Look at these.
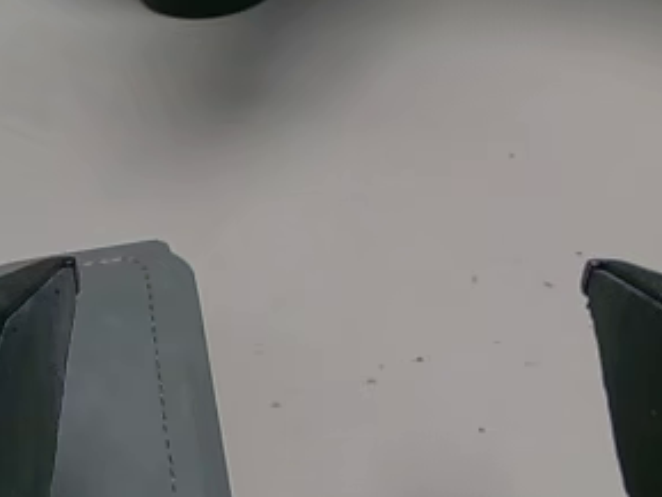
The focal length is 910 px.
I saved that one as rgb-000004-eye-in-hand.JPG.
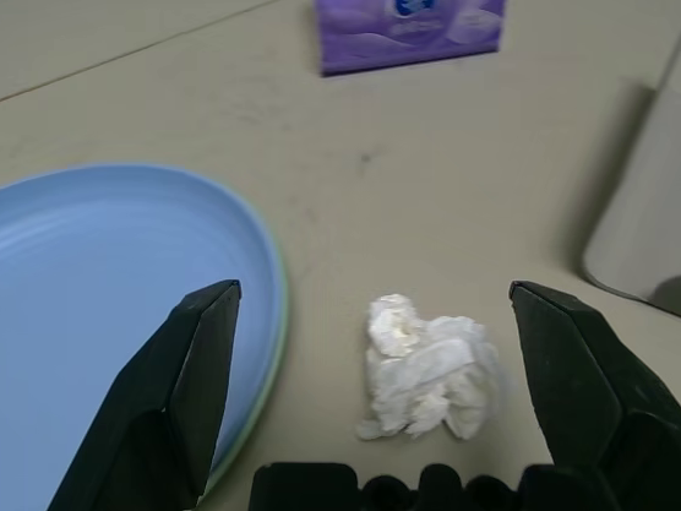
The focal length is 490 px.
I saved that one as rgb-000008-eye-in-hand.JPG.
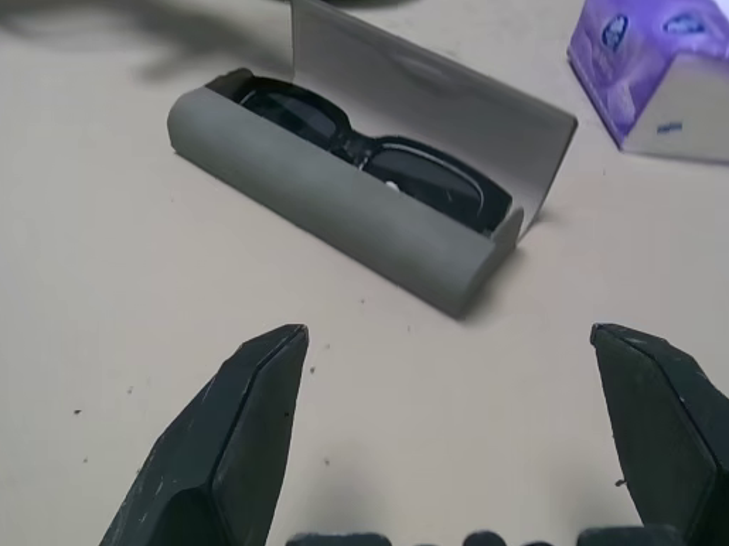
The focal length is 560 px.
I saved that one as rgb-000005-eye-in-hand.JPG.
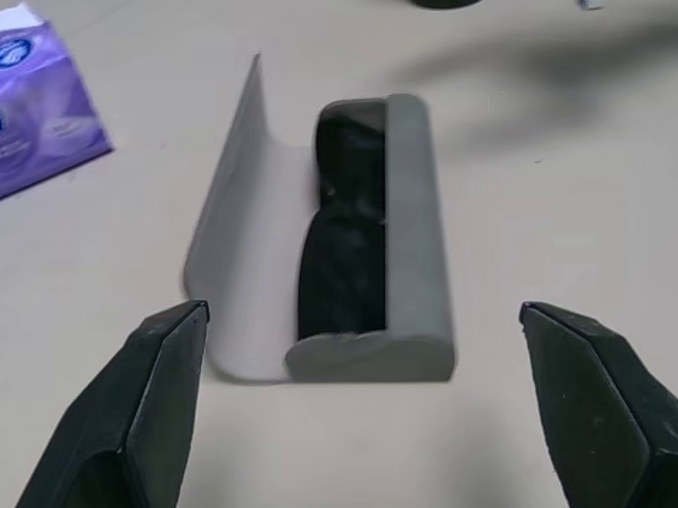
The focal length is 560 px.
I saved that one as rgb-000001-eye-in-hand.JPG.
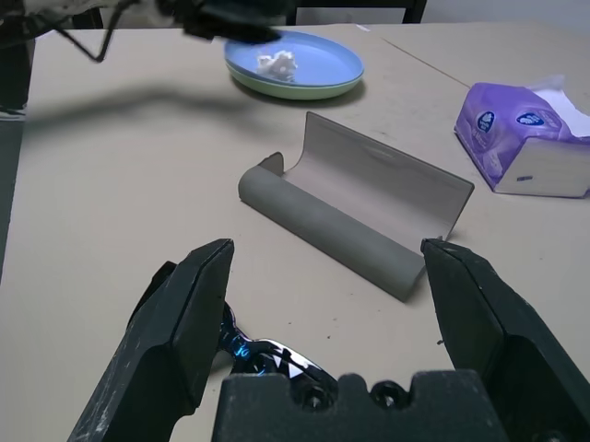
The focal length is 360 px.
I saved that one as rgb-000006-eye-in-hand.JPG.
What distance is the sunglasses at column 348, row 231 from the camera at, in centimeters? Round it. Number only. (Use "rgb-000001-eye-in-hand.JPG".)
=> 21
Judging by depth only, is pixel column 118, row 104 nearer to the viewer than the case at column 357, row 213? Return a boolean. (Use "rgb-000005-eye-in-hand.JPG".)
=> false
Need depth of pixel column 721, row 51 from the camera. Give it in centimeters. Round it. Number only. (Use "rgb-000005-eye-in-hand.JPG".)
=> 28
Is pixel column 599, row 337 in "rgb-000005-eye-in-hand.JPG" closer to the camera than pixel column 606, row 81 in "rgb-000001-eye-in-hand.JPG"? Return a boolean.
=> true
